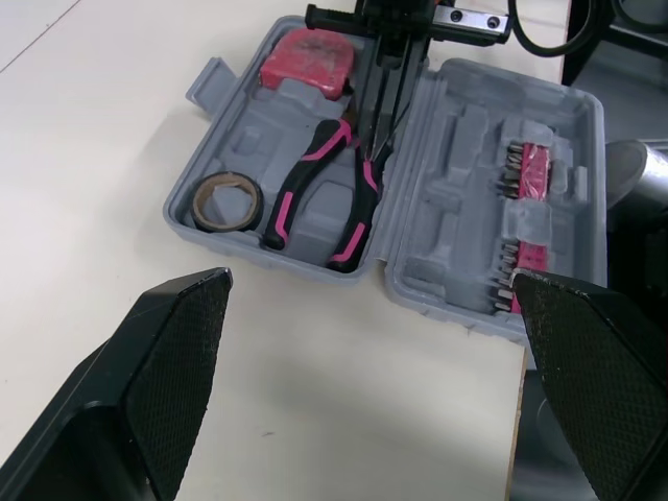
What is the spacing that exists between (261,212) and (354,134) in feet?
0.273

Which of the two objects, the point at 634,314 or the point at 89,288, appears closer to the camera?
the point at 634,314

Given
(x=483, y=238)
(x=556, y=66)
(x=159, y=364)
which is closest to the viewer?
(x=159, y=364)

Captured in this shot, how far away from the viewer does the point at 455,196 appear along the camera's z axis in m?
0.262

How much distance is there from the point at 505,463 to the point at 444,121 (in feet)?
0.704

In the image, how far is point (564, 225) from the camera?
10.16 inches

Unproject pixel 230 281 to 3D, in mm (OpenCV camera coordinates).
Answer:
(-26, 8, 100)

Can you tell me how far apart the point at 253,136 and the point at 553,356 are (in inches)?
9.28

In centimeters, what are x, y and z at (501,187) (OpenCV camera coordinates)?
(11.1, -4.0, 26.8)

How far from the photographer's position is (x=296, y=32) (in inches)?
12.17

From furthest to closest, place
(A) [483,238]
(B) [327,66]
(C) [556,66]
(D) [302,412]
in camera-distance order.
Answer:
(C) [556,66] > (B) [327,66] > (A) [483,238] > (D) [302,412]

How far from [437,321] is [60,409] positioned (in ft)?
0.653

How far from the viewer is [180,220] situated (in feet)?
0.768

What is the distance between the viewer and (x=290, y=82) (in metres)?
0.288

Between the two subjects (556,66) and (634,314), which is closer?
(634,314)

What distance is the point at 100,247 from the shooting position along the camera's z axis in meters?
0.237

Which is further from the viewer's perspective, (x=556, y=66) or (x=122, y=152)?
(x=556, y=66)

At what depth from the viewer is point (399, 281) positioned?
0.710ft

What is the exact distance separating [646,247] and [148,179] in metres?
0.368

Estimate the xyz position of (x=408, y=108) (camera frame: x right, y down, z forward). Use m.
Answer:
(0.053, -0.099, 0.286)

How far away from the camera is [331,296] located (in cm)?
23.2

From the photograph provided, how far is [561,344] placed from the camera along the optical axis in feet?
0.270

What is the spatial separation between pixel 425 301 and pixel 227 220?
0.122 meters
